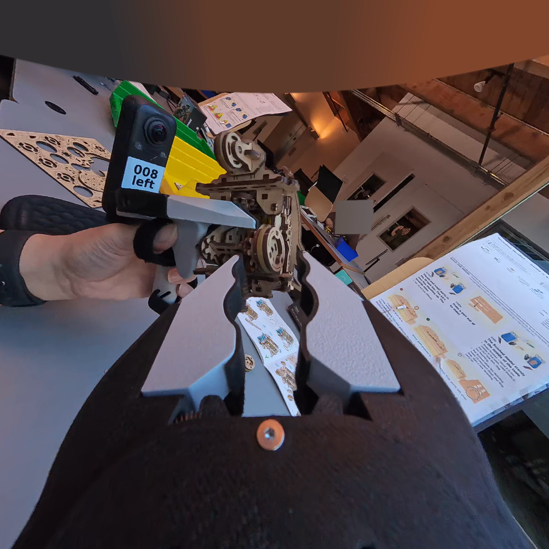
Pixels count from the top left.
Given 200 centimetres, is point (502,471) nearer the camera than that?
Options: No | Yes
No
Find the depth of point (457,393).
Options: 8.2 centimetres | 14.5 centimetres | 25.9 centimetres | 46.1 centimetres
46.1 centimetres
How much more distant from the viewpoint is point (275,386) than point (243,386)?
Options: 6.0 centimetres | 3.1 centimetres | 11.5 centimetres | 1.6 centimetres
6.0 centimetres
